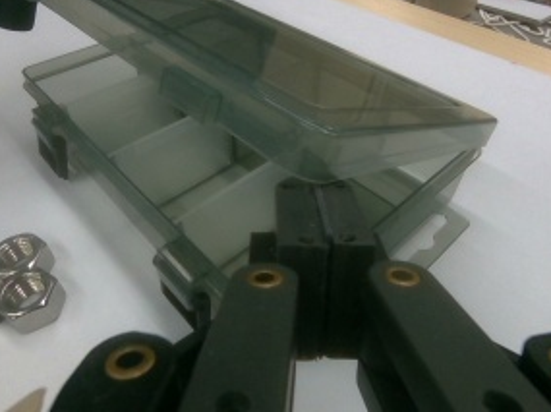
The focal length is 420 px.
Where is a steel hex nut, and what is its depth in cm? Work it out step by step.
Pixel: (29, 300)
Edges: (9, 279), (51, 321)
Size in the image = sqrt((51 - 9)^2 + (321 - 279)^2) = 59 px
Physical size ≈ 2.3 cm
Depth = focal length * physical size / size in the image = 420 * 2.3 / 59 = 16.4 cm
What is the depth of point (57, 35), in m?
0.34
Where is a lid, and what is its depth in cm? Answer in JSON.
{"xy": [348, 134], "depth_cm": 9.3}
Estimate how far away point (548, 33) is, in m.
1.87
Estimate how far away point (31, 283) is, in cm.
16.0
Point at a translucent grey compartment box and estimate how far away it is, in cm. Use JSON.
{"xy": [188, 180], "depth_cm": 20.4}
